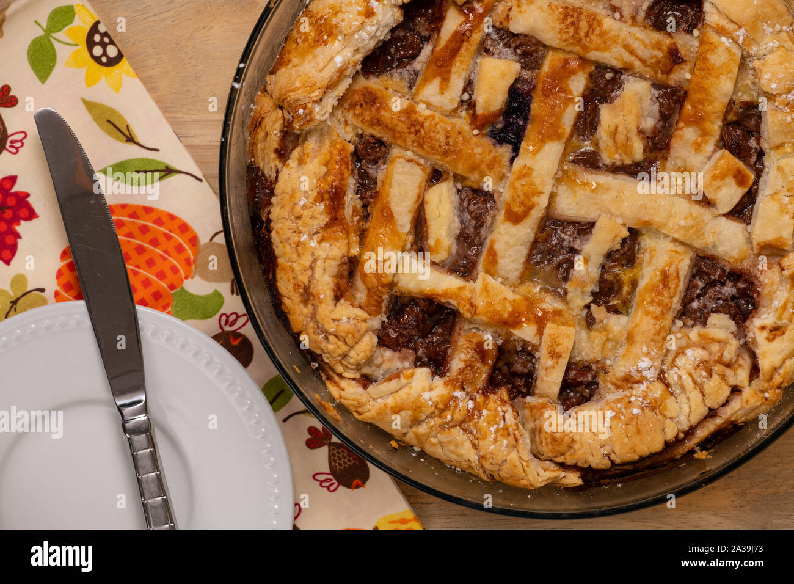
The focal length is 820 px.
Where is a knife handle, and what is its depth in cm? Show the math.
Location: (148, 473)
Opposite edges: (135, 417), (163, 528)
Span in the image = sqrt((163 - 135)**2 + (528 - 417)**2) = 114 px
Physical span ~ 4.5 cm
Depth = focal length * physical span / span in the image = 820 * 4.5 / 114 = 32.4 cm
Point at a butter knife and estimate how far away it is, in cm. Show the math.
Location: (107, 305)
Opposite edges: (53, 111), (167, 528)
Span in the image = sqrt((167 - 53)**2 + (528 - 111)**2) = 432 px
Physical span ~ 16.9 cm
Depth = focal length * physical span / span in the image = 820 * 16.9 / 432 = 32.1 cm
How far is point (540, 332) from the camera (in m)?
0.298
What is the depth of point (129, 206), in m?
0.335
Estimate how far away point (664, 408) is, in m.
0.297
